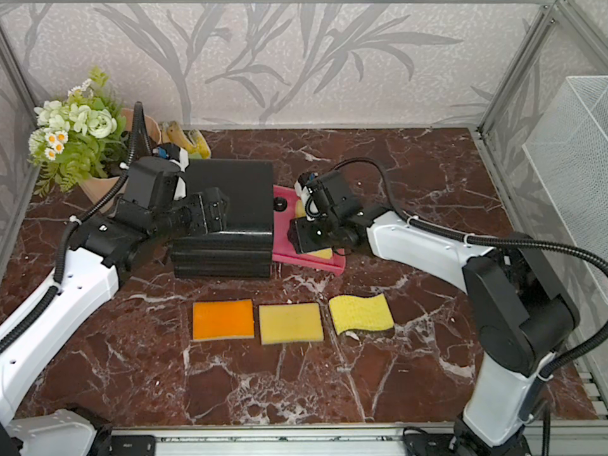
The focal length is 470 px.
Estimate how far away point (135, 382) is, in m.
0.833
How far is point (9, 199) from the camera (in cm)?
112.3
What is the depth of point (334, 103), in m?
1.215
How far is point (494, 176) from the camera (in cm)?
116.9
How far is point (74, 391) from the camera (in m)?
0.828
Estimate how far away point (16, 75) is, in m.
1.096
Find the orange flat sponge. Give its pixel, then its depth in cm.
(213, 320), 89.4 cm
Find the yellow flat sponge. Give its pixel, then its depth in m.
(292, 322), 0.884 m
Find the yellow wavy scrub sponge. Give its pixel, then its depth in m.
(348, 311), 0.895 m
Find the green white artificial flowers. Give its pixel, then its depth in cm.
(75, 138), 81.1 cm
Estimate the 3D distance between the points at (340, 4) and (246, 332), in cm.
70.7
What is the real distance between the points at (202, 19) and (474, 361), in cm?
87.3
